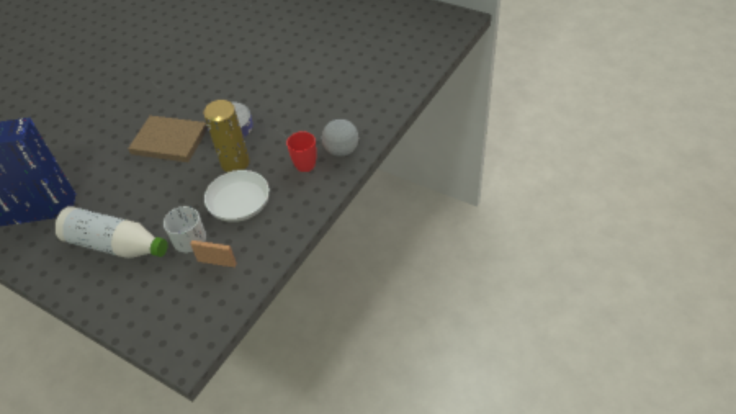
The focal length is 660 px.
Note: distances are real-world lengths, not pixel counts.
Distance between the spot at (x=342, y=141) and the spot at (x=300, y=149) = 87 mm
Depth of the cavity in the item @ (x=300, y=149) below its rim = 52 mm
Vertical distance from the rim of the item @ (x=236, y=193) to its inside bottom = 18 mm
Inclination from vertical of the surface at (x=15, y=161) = 0 degrees
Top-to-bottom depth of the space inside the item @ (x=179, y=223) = 48 mm
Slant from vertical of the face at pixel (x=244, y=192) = 90 degrees
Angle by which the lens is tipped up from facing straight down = 41 degrees
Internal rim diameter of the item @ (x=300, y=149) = 47 mm
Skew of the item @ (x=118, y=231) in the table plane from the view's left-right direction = 19 degrees
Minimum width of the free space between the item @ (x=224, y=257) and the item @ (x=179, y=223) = 18 mm
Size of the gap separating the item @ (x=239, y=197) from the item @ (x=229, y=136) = 15 mm
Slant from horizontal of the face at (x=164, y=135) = 0 degrees
